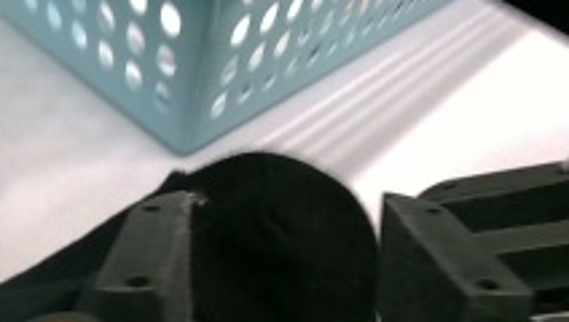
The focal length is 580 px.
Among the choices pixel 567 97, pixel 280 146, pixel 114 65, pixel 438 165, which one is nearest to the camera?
pixel 114 65

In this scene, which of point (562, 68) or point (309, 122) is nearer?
point (309, 122)

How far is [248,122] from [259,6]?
6.4cm

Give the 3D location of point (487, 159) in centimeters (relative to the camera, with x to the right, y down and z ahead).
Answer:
(9.1, 0.0, 27.4)

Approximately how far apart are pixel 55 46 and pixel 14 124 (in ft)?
0.139

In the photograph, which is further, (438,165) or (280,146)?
(438,165)

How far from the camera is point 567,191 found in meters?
0.160

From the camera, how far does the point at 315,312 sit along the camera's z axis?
17.5 cm

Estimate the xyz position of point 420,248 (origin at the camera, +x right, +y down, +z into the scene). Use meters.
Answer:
(0.019, 0.013, 0.086)

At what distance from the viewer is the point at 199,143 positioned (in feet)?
0.712

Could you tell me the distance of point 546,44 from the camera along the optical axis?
37.9 cm

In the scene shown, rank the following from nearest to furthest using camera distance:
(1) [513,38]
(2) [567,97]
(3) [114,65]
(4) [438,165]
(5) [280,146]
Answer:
(3) [114,65]
(5) [280,146]
(4) [438,165]
(2) [567,97]
(1) [513,38]

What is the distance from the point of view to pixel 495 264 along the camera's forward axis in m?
0.079

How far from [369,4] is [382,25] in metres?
0.038

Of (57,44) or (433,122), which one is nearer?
(57,44)

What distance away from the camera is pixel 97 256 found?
0.164m

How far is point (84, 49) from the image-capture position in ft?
0.721

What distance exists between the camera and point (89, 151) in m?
0.207

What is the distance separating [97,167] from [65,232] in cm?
3.1

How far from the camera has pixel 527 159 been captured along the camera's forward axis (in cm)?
28.3

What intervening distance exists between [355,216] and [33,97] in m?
0.130

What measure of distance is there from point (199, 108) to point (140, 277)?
0.132 m

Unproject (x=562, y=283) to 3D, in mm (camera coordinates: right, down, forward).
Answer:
(61, 27, 133)
